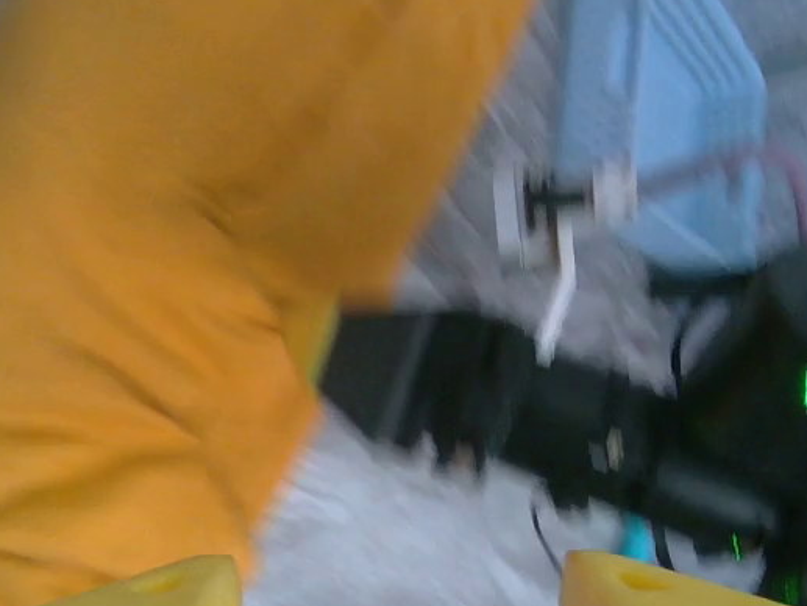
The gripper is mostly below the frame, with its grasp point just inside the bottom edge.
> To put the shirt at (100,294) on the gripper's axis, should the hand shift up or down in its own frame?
Down
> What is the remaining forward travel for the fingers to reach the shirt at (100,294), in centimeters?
Approximately 19.0 centimeters
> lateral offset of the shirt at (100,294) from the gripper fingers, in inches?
5.3 inches left
